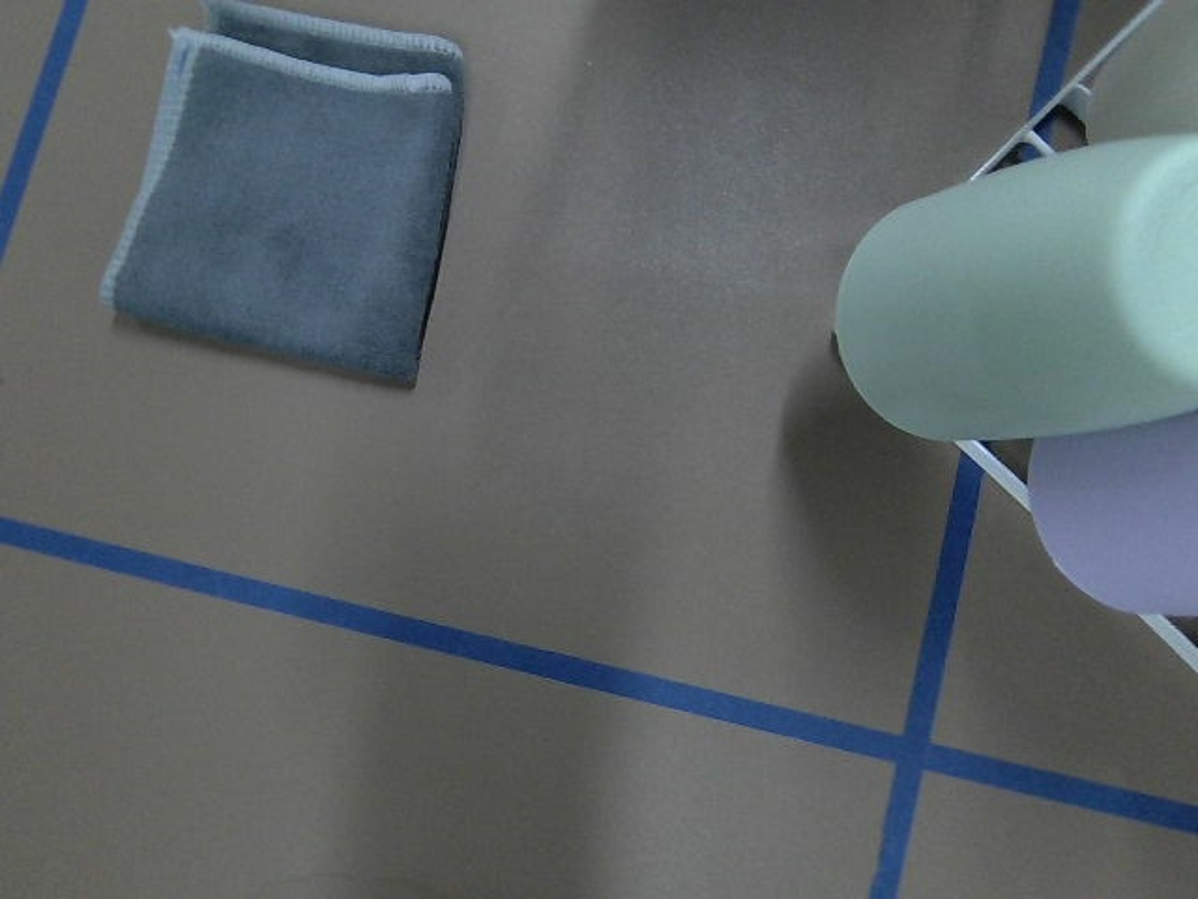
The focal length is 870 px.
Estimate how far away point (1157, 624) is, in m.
0.311
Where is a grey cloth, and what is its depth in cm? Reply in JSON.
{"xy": [285, 233], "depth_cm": 33.7}
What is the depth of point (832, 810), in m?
0.315
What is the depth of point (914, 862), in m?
0.312
